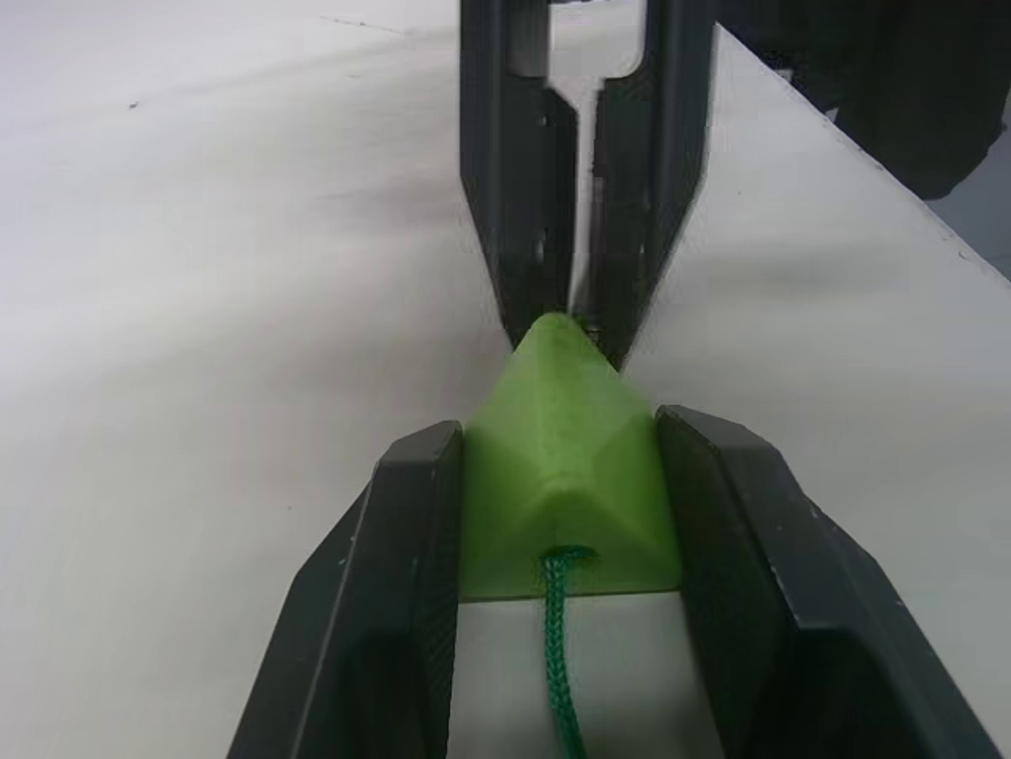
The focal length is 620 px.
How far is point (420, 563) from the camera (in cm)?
6.3
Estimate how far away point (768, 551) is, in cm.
6.2
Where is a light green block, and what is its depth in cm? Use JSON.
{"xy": [563, 470], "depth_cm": 7.6}
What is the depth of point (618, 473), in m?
0.081
